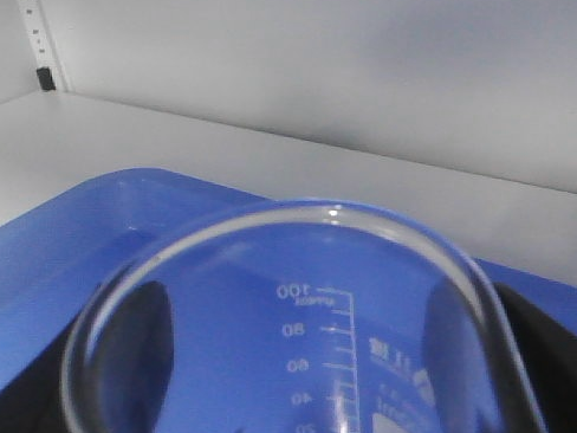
(1) From the camera, how far is pixel (413, 12)? (Unit: mm)
Solution: 361 mm.
(2) So how far away from us is pixel (472, 73) in this picture? (Unit: mm)
Solution: 360 mm.
(3) In this picture, how far from the camera is pixel (293, 131)? (Unit: mm)
Solution: 482 mm.
(4) Compute the depth of pixel (477, 353) in camera coordinates. (Unit: mm)
Solution: 90 mm.
(5) With pixel (334, 427) as zero, what's the depth of pixel (404, 60)? (Unit: mm)
Solution: 263 mm.
(6) What's the distance from my viewpoint to pixel (531, 412)? (Unit: mm)
Solution: 78 mm.
